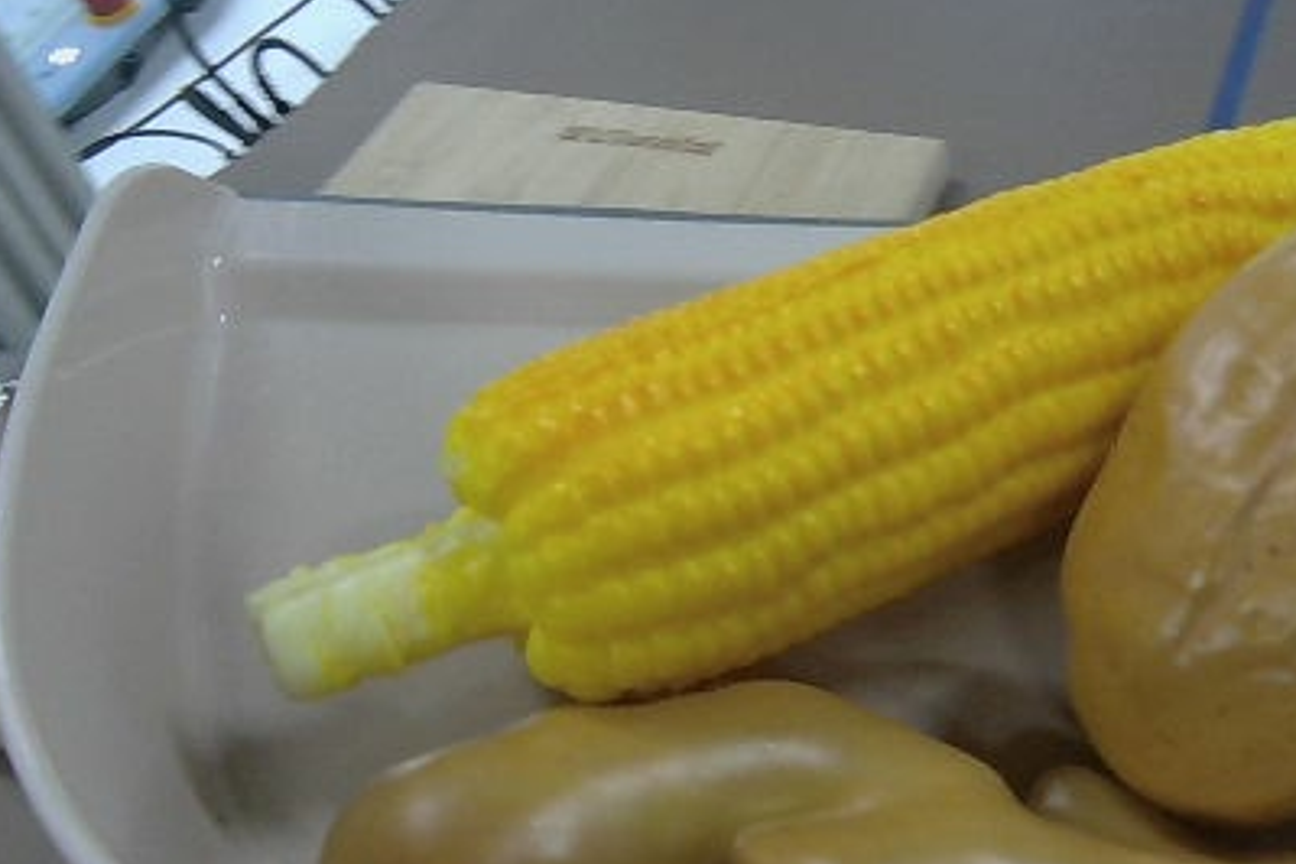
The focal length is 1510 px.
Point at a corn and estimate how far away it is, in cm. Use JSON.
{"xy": [735, 472], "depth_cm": 20.6}
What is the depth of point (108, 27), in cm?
90.6
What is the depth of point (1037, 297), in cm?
21.5
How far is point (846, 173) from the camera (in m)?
0.56
